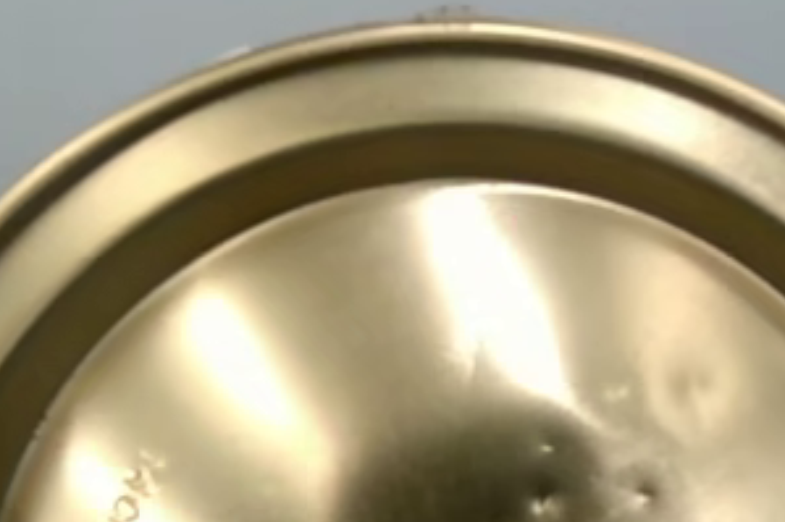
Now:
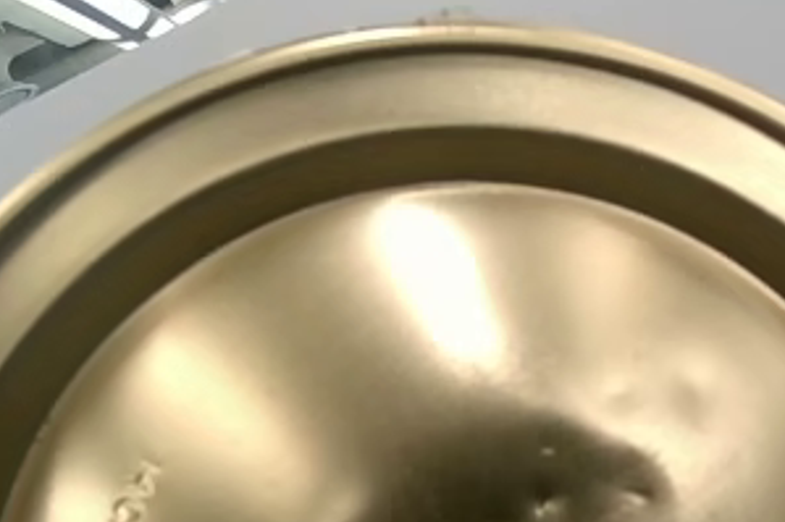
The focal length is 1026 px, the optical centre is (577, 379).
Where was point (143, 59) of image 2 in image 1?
out of view
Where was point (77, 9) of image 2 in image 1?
out of view
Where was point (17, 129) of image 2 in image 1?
out of view
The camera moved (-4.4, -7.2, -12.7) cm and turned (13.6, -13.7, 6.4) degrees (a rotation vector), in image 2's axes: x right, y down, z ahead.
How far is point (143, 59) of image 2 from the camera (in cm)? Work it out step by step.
Same point in image 1: out of view, so can't triangulate
Depth ≈ 38.0 cm
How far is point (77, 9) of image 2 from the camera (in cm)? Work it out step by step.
Same point in image 1: out of view, so can't triangulate
Depth ≈ 325.0 cm
